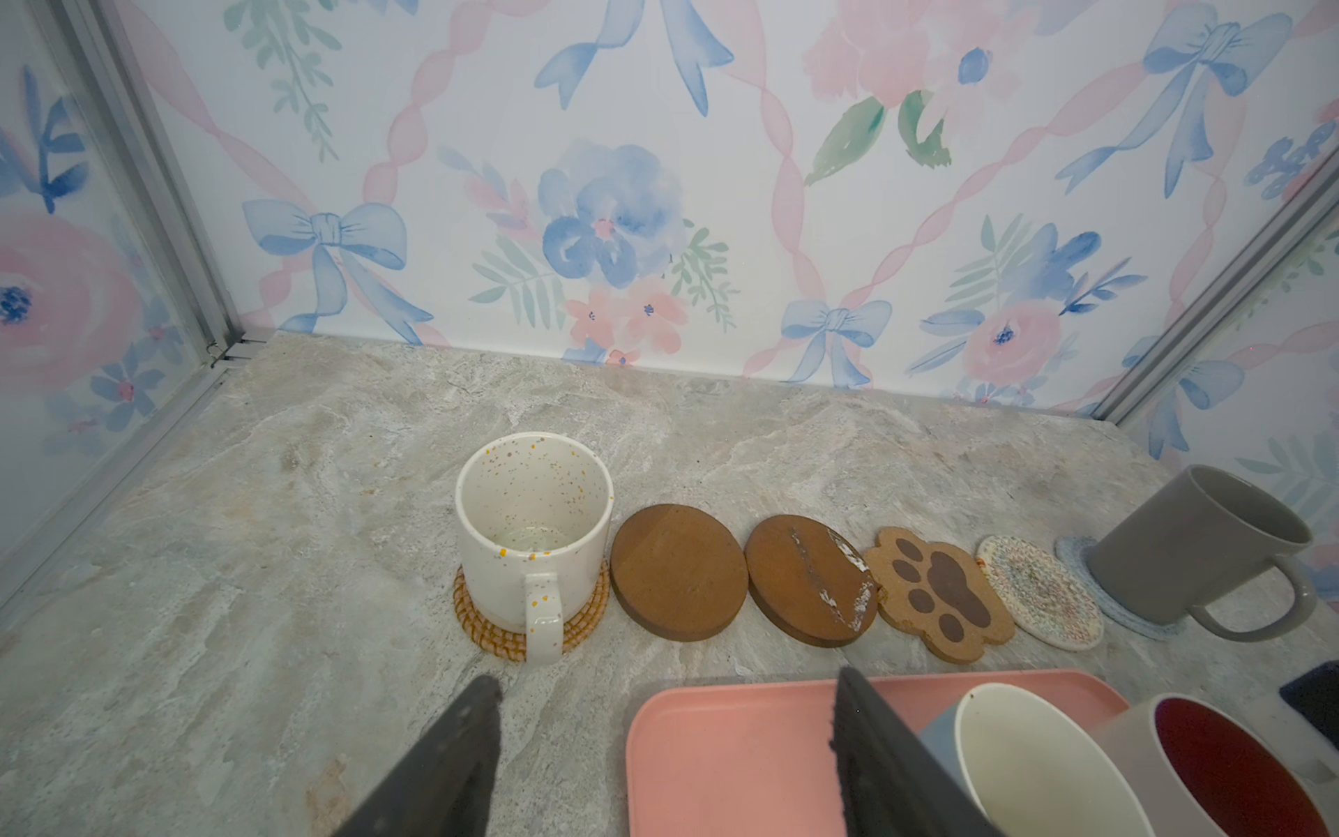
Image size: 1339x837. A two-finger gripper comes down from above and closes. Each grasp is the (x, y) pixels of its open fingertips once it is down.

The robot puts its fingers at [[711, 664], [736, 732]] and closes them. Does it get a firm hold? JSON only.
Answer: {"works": true}

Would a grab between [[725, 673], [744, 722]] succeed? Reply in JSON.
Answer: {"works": true}

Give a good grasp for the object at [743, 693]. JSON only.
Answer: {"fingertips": [[713, 672], [731, 723]]}

